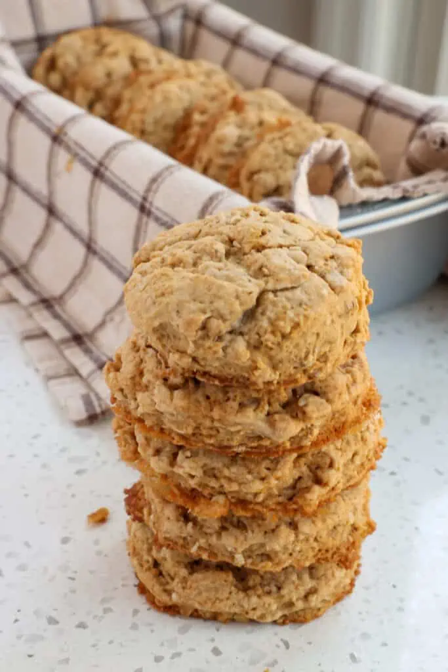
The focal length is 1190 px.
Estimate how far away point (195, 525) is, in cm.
35.8
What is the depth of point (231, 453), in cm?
33.3
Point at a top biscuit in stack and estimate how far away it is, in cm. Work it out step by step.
Position in the image: (250, 299)
Edge pixels: (124, 293), (368, 303)
Size in the image = √((368 − 124)² + (303 − 293)²) = 244 px
Real size ≈ 6.6 cm
Distance = focal length × real size / size in the image = 1190 × 6.6 / 244 = 32.2 cm
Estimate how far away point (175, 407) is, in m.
0.327
